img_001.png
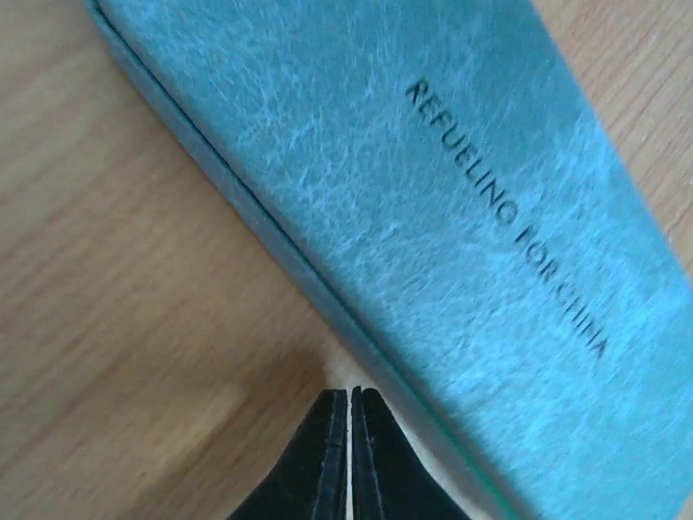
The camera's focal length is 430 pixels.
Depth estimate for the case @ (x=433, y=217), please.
Somewhere near 0.075 metres.
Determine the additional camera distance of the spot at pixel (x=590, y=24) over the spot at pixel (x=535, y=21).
I'd say 0.051 metres.
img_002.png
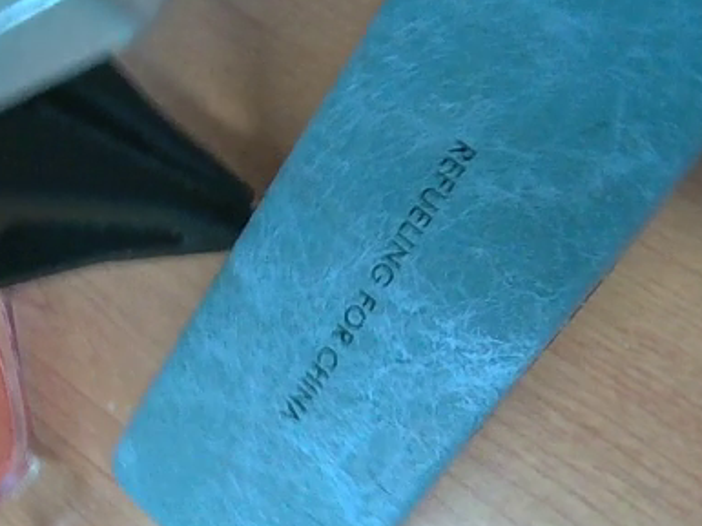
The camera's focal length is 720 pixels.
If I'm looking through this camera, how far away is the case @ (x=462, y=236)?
The depth is 0.133 metres.
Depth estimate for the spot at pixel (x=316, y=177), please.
About 0.147 metres from the camera.
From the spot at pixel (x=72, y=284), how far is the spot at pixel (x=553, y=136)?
It comes to 0.153 metres.
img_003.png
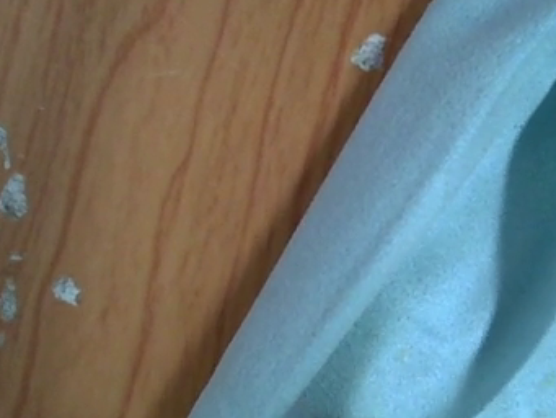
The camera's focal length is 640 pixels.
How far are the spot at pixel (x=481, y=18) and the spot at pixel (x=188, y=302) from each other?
I get 0.060 metres.
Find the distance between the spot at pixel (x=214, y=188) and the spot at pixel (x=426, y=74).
Around 0.036 metres.
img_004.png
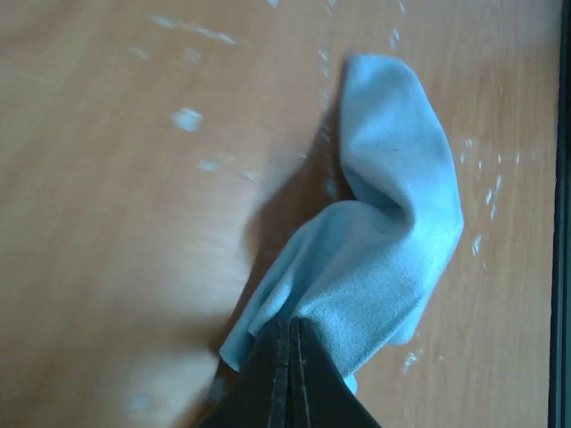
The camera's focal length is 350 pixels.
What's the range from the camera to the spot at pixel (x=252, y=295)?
I'd say 0.095 metres.
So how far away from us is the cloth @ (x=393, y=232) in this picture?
Depth: 0.104 metres.
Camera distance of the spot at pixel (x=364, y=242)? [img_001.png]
The spot at pixel (x=364, y=242) sits about 0.072 metres away.
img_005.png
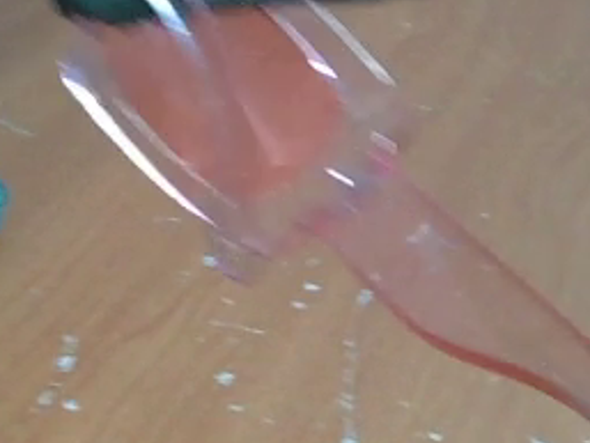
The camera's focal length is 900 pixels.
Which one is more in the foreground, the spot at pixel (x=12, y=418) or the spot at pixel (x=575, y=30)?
The spot at pixel (x=12, y=418), it seems.
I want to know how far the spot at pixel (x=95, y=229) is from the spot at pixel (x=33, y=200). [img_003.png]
My estimate is 0.011 metres.
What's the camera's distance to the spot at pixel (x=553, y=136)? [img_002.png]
0.127 metres, roughly.
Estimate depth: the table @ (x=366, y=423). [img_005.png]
Roughly 0.345 metres.
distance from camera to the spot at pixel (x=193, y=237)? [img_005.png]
Its depth is about 0.373 metres.
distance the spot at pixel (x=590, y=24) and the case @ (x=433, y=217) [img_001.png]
Just about 0.108 metres.
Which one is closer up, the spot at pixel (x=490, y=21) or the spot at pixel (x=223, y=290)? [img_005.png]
The nearer one is the spot at pixel (x=223, y=290).
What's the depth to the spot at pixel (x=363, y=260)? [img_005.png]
Its depth is about 0.399 metres.
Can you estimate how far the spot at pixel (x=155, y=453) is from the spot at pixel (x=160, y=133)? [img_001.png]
About 0.068 metres.
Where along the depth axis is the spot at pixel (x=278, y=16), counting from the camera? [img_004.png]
Roughly 0.109 metres from the viewpoint.
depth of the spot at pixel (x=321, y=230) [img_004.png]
It's 0.103 metres away.
